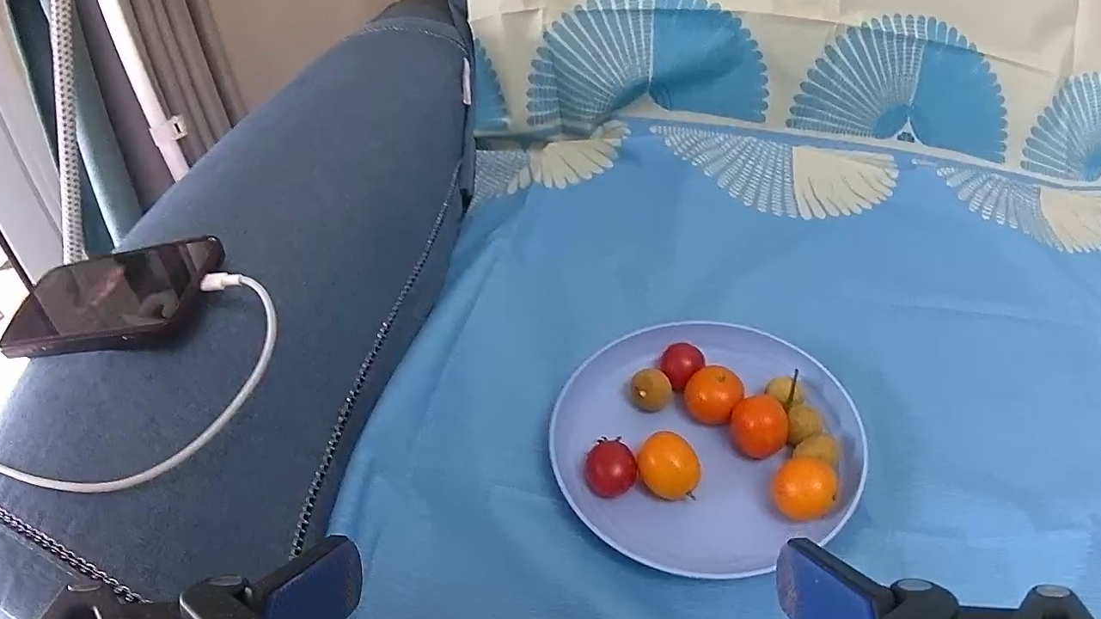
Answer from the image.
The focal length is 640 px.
Give your best guess for how wide the pale lilac plate is. Measure in cm. Round it.
19 cm
Tell me if the red tomato at (608, 468) would slide into a 5.1 cm opening without touching the sides.
yes
Camera-to-orange at (804, 483) range (cm)? Round it.
34 cm
What depth would a depth sensor at the camera report for the pale lilac plate (cm)? Round it.
35 cm
What's the depth of the red tomato at (608, 468) in this frame (cm)? Round it.
36 cm
